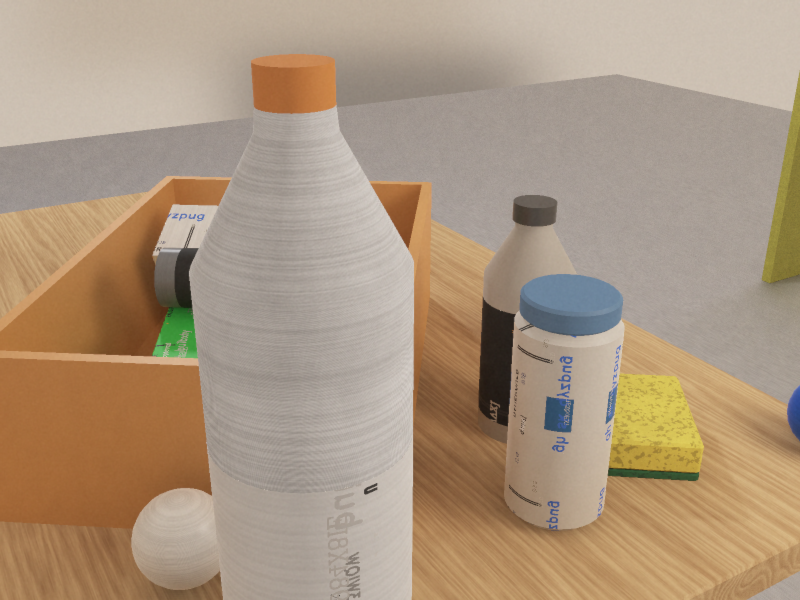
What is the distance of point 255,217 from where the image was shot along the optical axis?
31.2 centimetres

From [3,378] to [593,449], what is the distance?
35.4 centimetres

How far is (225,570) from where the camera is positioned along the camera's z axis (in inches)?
14.95

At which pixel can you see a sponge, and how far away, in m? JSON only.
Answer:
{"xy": [654, 430], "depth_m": 0.611}

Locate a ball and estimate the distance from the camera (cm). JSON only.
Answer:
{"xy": [177, 539], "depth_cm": 48.0}

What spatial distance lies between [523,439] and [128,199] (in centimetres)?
81.7

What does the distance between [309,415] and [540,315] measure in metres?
0.213

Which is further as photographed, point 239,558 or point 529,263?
point 529,263

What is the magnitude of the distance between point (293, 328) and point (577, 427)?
26.2 cm

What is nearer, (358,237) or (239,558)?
(358,237)

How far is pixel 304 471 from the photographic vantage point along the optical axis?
0.335m

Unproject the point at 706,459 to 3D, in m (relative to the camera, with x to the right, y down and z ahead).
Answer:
(0.220, 0.114, 0.630)

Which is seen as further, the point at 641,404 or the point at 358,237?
the point at 641,404

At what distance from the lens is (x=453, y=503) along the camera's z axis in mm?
583

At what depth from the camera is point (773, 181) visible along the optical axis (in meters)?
4.029

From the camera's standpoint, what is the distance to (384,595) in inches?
14.85

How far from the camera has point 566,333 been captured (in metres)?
0.498

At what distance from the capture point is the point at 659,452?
23.56 inches

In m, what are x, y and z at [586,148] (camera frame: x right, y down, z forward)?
(0.971, -0.789, 4.577)
